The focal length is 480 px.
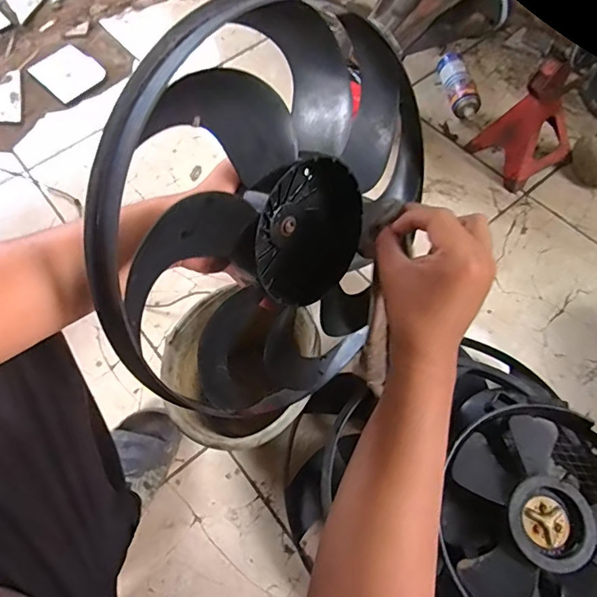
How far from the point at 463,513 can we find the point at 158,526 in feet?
1.505

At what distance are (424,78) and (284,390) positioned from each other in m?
0.942

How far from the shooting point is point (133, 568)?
2.369ft

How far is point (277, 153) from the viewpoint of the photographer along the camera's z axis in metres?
0.389

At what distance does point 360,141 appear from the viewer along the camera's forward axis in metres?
0.480

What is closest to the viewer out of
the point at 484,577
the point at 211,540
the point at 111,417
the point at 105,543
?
the point at 105,543

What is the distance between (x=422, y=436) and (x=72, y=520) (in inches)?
11.97

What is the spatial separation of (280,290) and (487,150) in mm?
787

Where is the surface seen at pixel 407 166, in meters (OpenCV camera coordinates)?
(0.117, -0.142, 0.518)

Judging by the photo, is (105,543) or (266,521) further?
(266,521)

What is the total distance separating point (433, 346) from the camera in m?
0.377

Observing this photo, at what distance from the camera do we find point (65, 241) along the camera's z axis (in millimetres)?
374

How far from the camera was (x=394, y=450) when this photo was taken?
1.248 ft

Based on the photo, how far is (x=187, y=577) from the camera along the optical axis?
717mm

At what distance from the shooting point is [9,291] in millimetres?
349

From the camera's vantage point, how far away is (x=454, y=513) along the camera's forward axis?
2.155 ft

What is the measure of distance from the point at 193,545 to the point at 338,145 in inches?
24.87

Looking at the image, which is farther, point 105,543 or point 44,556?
point 105,543

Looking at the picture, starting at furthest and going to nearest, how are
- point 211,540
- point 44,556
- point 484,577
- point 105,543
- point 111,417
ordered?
point 111,417 > point 211,540 > point 484,577 > point 105,543 > point 44,556

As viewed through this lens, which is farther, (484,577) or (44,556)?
(484,577)

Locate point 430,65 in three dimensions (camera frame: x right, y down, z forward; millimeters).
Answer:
(315, -556, 1148)

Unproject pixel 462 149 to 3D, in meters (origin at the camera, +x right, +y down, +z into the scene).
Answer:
(0.361, -0.327, 1.060)

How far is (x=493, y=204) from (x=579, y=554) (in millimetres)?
645
